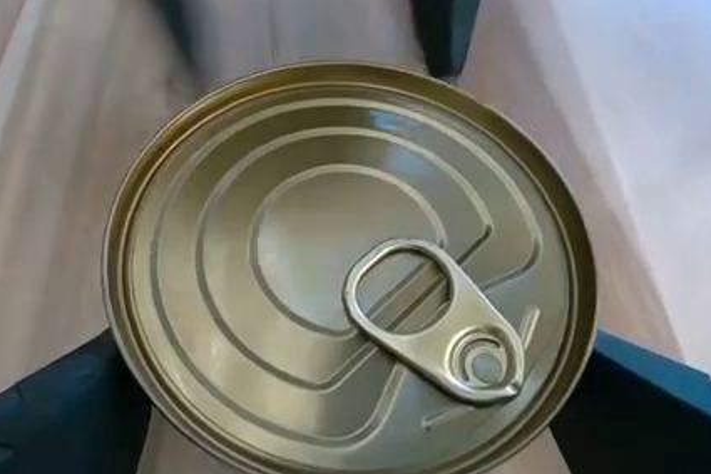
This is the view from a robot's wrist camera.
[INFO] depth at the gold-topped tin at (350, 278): 3 in.
